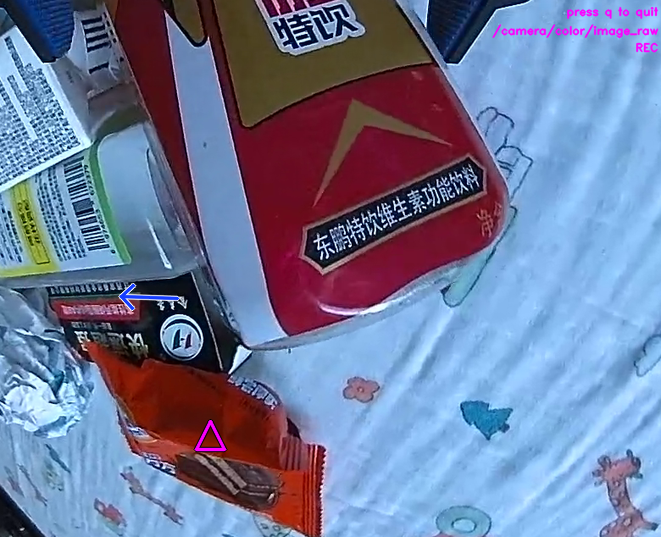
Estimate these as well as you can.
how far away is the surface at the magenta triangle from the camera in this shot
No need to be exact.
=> about 18cm
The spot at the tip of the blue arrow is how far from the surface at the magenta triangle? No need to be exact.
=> about 7cm
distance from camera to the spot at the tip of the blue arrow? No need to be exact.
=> about 20cm
